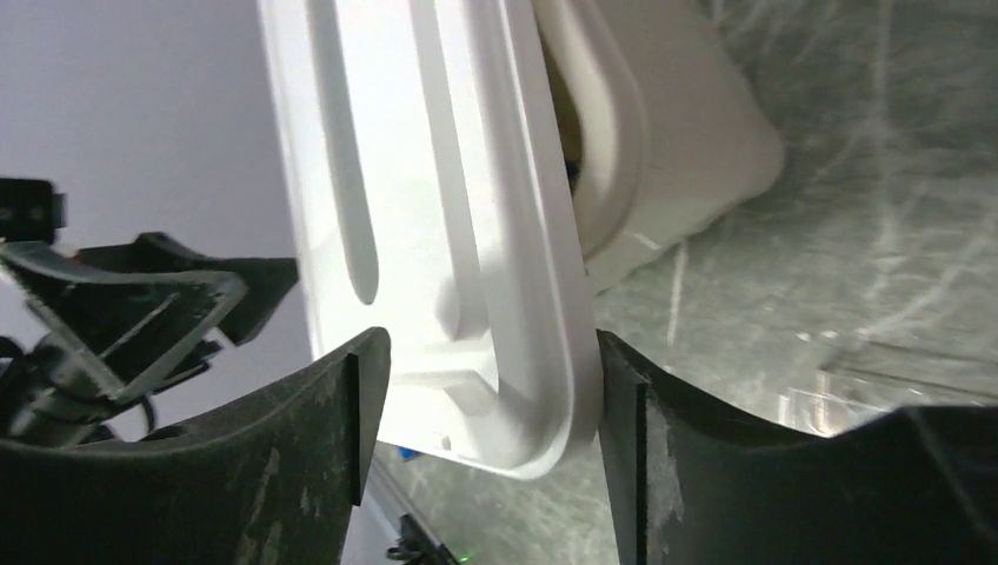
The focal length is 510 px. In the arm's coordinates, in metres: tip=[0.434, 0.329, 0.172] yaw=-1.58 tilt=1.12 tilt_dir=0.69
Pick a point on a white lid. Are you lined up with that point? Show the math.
White lid: pixel (441, 253)
Where the gripper would land, going straight down: (488, 344)
Offset right in the picture ≈ -0.027 m
Offset up in the picture ≈ 0.025 m
Picture right, in the arm's axes = (cos(yaw), sin(yaw)) = (cos(-1.58), sin(-1.58)) = (-0.009, -1.000)
Picture up, in the arm's axes = (-sin(yaw), cos(yaw)) = (1.000, -0.009)
Move = offset right × picture right + offset up × picture up = -0.027 × (-0.009, -1.000) + 0.025 × (1.000, -0.009) = (0.025, 0.027) m
Target = tip + move = (0.434, 0.329) + (0.025, 0.027) = (0.459, 0.356) m
Length of the move = √(0.025² + 0.027²) = 0.037 m
Lined up (within 0.02 m)? 0.037 ≥ 0.02, so no
